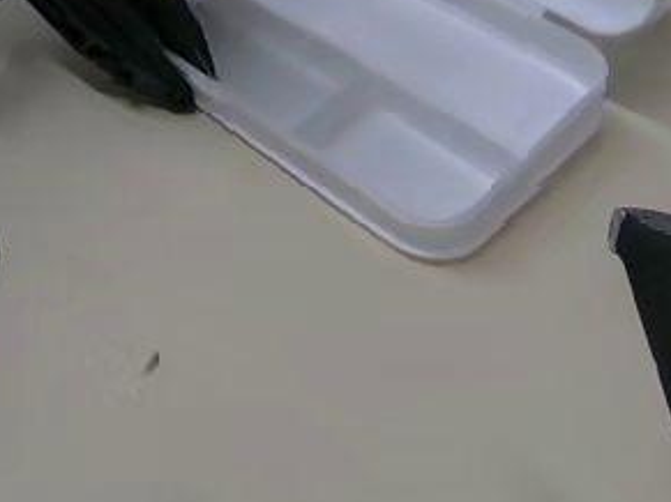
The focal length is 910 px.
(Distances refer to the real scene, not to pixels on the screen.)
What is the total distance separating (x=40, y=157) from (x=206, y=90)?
0.198ft

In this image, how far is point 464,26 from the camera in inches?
13.10

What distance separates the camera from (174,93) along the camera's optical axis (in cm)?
30.4

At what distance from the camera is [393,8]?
343 mm

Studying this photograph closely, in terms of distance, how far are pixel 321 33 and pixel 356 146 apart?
62 mm

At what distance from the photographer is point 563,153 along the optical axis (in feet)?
0.95

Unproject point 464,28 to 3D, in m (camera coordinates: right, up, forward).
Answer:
(0.047, 0.081, 0.332)

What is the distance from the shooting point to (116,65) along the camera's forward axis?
11.89 inches

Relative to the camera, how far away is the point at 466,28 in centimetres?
33.2

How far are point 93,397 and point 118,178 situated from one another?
79 mm

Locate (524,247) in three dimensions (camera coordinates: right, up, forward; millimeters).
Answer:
(54, 1, 274)

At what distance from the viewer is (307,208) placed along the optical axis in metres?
0.28

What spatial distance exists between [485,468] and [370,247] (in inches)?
2.85

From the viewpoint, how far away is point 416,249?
0.885 feet

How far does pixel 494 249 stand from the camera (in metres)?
0.27

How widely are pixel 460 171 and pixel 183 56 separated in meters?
0.10

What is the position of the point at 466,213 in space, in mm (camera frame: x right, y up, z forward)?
(37, 11, 269)
